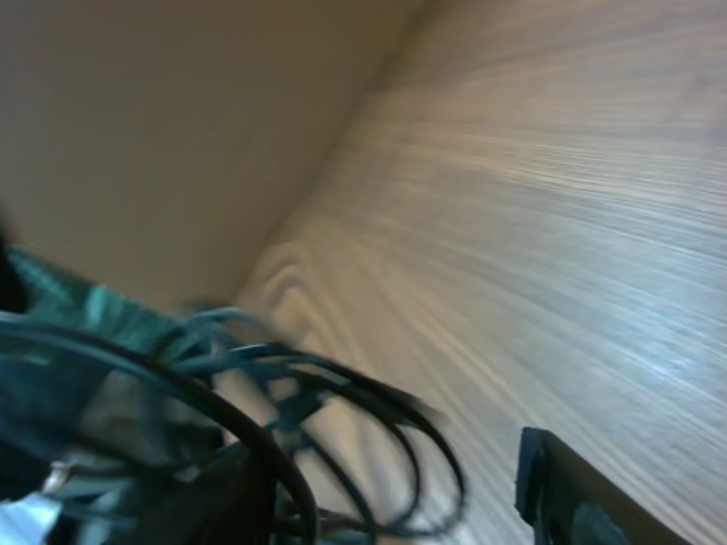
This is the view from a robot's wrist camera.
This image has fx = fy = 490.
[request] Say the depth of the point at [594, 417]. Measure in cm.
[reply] Close to 25.1 cm.
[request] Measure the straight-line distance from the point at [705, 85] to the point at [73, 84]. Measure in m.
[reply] It comes to 0.756 m.
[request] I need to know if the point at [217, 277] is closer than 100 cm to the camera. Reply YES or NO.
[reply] YES
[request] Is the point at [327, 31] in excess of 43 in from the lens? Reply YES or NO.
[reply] NO
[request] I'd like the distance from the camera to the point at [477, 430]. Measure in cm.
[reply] That's 31.0 cm.
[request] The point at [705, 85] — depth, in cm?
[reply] 29.0 cm or so.
